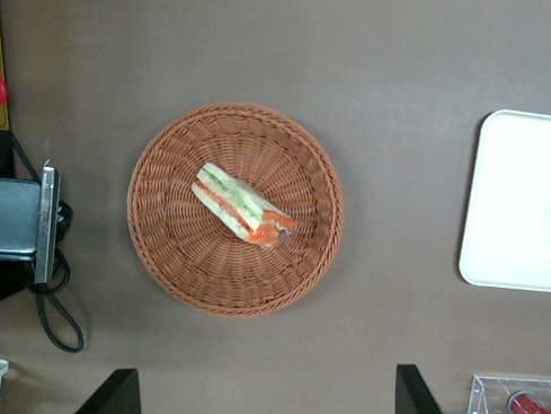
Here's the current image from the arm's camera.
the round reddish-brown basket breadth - 29.2 centimeters.
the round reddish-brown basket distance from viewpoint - 63.3 centimeters.
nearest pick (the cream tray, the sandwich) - The sandwich.
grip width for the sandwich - 5.8 centimeters.
